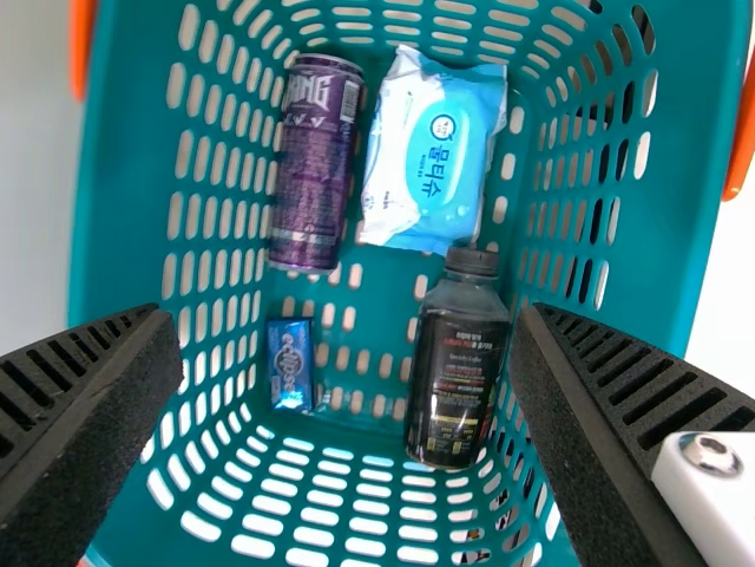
Query: Find the true width of the bottle. A rough figure will do.
Result: approx. 61 mm
